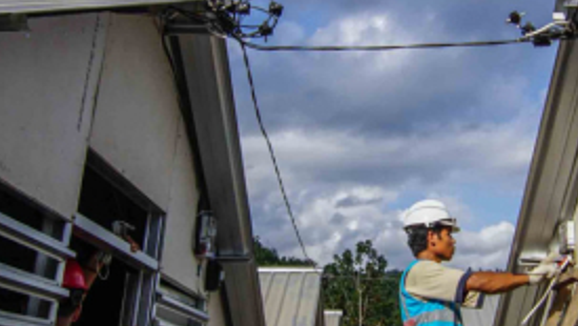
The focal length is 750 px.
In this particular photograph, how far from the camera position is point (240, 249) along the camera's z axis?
5472 millimetres

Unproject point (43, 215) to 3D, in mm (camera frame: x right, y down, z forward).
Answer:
(-1013, 228, 3296)

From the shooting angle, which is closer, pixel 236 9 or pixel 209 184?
pixel 236 9

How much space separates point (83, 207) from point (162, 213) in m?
0.84

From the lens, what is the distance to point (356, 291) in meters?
47.6

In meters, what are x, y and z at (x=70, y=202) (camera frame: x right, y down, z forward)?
(-0.92, 0.18, 3.38)

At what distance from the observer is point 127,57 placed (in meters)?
3.98

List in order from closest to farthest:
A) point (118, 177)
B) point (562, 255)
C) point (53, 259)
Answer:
point (53, 259) < point (118, 177) < point (562, 255)

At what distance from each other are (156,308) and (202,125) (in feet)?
3.95

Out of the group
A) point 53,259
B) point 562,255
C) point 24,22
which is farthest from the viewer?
point 562,255

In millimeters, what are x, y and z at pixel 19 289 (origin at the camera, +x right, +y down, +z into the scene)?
(-1012, 488, 2998)

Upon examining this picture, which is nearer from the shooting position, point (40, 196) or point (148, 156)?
point (40, 196)

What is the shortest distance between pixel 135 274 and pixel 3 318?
161 centimetres

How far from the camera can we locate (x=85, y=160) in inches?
141

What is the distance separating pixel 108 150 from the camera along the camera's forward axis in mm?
3747

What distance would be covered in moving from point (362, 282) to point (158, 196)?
44.6 meters

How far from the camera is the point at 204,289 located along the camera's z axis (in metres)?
5.32

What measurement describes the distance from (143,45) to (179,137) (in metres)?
0.76

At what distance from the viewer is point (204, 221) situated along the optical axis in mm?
5166

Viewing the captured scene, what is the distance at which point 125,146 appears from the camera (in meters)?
3.94

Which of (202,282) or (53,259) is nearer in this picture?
(53,259)

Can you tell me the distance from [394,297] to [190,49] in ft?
157

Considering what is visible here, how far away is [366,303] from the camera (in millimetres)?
48022
